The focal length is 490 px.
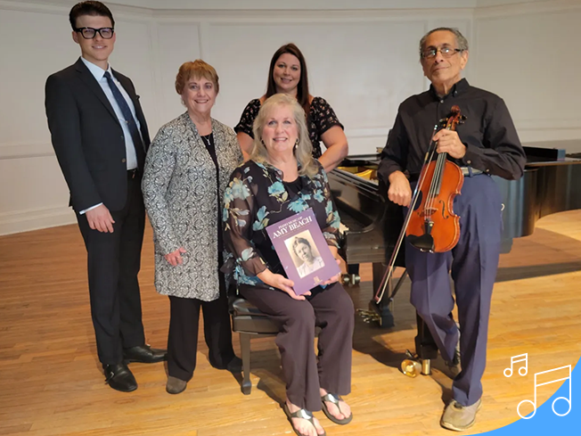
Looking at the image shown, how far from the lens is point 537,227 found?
5792 mm

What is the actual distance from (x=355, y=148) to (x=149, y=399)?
646cm

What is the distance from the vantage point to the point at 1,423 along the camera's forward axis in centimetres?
239

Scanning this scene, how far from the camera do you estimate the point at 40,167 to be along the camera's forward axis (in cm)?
662

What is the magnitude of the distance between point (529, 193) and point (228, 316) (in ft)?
6.30

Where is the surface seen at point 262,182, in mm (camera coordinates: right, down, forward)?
(-130, -165, 2263)

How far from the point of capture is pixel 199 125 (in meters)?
2.43

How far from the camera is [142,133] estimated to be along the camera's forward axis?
8.67 ft

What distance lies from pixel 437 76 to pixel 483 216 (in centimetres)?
65

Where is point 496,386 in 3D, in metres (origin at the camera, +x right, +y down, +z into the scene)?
(1.07, 0.87, 2.54)

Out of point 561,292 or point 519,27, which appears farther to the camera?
point 519,27

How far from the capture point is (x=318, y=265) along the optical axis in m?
2.24

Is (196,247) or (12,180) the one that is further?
(12,180)

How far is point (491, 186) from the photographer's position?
2.15 meters

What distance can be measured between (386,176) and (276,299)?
0.80m

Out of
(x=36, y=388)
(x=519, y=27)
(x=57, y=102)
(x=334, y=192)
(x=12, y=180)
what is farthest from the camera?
(x=519, y=27)

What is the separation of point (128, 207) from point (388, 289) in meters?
1.77

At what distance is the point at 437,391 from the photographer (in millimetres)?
2513

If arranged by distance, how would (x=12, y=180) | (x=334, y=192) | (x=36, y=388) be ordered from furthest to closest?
(x=12, y=180)
(x=334, y=192)
(x=36, y=388)

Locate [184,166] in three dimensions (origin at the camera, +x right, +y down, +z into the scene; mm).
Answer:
(-511, -248, 2346)

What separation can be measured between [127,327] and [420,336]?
167 centimetres

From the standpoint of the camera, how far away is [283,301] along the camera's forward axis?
2.20 m

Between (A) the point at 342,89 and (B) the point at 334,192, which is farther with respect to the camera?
(A) the point at 342,89
